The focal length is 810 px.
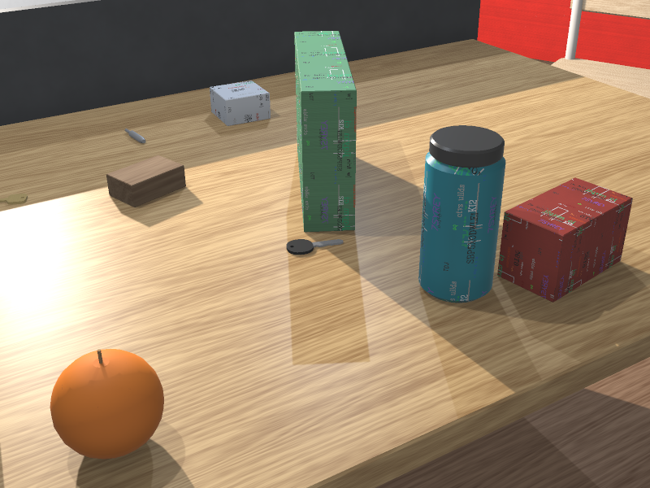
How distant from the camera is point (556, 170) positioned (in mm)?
1003

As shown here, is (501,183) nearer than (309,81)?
Yes

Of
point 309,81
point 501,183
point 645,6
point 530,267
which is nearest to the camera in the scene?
point 501,183

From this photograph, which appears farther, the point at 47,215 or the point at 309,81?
the point at 47,215

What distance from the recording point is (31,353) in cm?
68.0

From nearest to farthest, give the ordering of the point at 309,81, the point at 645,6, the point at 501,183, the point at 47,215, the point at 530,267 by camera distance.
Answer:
1. the point at 501,183
2. the point at 530,267
3. the point at 309,81
4. the point at 47,215
5. the point at 645,6

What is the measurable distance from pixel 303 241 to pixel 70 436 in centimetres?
36.1

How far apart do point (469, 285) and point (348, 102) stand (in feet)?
0.71

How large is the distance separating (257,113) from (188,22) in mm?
203

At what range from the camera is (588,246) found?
0.75 metres

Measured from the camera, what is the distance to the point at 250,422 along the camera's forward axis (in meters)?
0.60

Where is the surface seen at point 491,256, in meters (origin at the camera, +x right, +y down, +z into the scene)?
(0.150, 0.011, 0.728)

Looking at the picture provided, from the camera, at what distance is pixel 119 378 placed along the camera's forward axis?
1.780ft

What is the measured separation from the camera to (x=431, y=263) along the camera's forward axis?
730 millimetres

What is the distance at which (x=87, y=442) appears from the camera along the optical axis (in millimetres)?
537

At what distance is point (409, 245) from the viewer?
0.84m

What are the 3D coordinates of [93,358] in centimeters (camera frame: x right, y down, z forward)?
(-15.9, 7.9, 55.7)

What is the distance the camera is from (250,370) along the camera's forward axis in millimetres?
658

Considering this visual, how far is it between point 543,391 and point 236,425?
0.24 meters

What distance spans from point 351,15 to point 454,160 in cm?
77.8

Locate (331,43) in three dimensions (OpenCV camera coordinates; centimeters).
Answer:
(0.7, -23.3, 94.1)

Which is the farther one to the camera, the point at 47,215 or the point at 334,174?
the point at 47,215

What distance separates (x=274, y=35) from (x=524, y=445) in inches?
36.83
